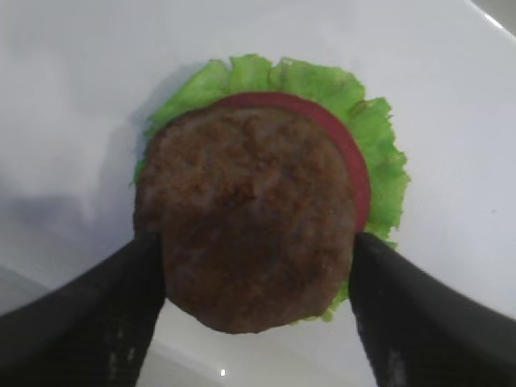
How far forward must the end effector still travel before its fingertips draw level with the hamburger seen at x=259, y=209 (m)?
=> 0.032 m
To center the hamburger seen at x=259, y=209 on the gripper's axis, what sideways and vertical motion is required (m)?
=> right by 0.000 m / up by 0.003 m
